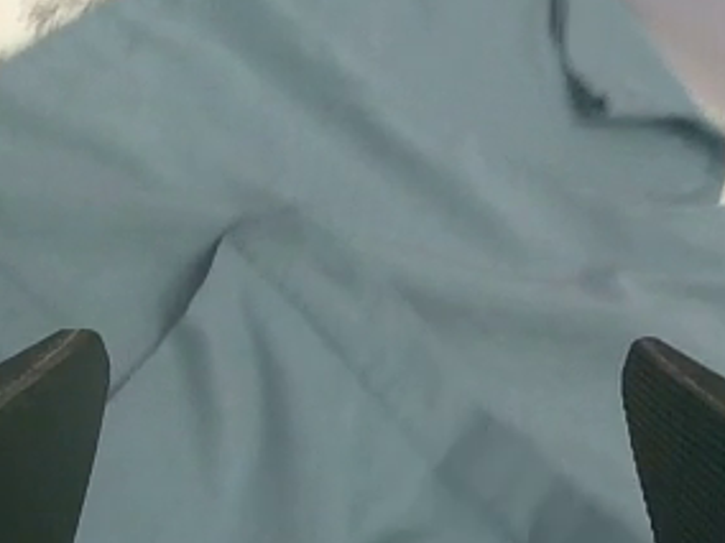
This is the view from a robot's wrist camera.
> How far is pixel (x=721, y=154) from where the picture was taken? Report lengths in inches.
Maybe 16.9 in.
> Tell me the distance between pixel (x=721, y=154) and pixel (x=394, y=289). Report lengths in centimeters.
Straight line: 17.8 cm.
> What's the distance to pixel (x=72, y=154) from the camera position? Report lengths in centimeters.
About 30.6 cm from the camera.
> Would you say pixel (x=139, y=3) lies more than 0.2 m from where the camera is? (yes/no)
Yes.
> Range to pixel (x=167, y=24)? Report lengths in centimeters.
About 33.4 cm.
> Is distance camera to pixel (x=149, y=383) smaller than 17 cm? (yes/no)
No.
